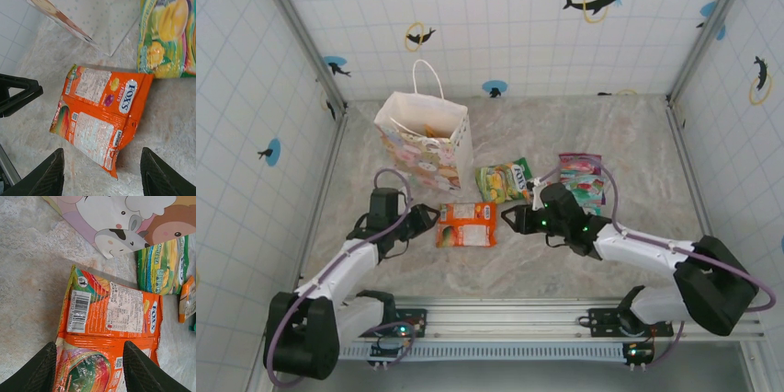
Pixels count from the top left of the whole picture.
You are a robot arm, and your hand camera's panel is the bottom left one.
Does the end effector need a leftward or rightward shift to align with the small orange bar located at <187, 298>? right
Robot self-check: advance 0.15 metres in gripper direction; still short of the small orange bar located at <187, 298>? yes
